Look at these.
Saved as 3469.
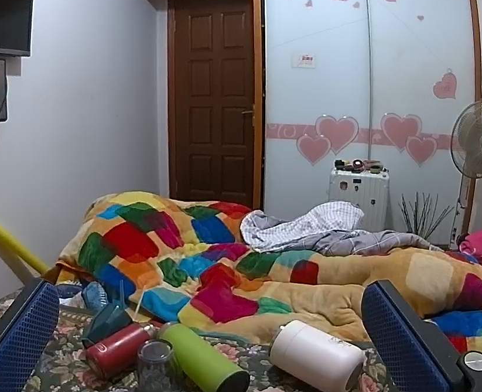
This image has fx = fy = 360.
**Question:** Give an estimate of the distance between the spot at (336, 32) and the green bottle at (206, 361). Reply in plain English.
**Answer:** Straight-line distance, the spot at (336, 32) to the green bottle at (206, 361): 2229 mm.

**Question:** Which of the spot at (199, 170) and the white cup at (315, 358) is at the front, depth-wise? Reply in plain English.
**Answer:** Depth-wise, of the spot at (199, 170) and the white cup at (315, 358), the nearer is the white cup at (315, 358).

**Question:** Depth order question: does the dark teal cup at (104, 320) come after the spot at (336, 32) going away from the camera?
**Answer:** no

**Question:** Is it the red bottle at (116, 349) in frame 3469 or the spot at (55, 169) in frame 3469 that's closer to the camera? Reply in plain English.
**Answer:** Between the red bottle at (116, 349) in frame 3469 and the spot at (55, 169) in frame 3469, the one more in the foreground is the red bottle at (116, 349) in frame 3469.

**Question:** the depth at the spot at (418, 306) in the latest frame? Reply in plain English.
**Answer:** As far as I can tell, the spot at (418, 306) in the latest frame is 801 mm from the camera.

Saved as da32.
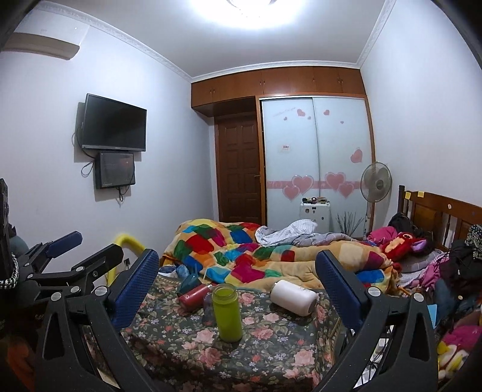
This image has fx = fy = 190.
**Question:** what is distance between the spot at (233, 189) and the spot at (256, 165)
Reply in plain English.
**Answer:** The direct distance between the spot at (233, 189) and the spot at (256, 165) works out to 578 mm.

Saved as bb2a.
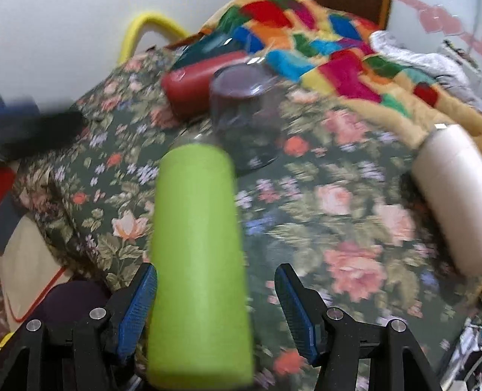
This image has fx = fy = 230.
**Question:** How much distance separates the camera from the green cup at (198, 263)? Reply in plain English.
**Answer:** The picture puts the green cup at (198, 263) at a depth of 114 mm.

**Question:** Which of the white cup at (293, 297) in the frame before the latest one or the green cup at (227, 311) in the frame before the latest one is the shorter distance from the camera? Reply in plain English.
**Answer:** Weighing the white cup at (293, 297) in the frame before the latest one against the green cup at (227, 311) in the frame before the latest one for camera distance, the nearer is the green cup.

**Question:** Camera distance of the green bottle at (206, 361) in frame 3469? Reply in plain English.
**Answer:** Seen from the camera, the green bottle at (206, 361) in frame 3469 lies at a depth of 500 mm.

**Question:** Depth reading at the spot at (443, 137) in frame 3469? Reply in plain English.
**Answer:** The spot at (443, 137) in frame 3469 sits 2138 mm from the camera.

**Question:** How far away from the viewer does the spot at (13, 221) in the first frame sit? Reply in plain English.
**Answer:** From the lens, the spot at (13, 221) in the first frame is about 1558 mm away.

